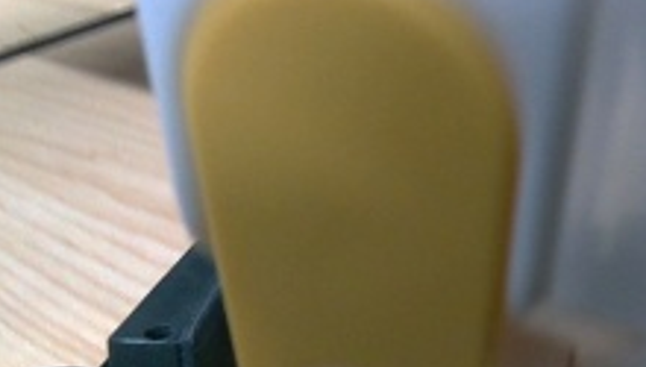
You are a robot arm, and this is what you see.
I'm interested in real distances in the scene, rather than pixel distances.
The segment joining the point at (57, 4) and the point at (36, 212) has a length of 0.273 meters.
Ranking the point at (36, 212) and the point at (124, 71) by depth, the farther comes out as the point at (124, 71).
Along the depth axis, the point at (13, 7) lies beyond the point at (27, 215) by 0.223 meters.
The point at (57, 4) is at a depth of 0.481 meters.
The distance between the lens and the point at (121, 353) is 0.071 meters.
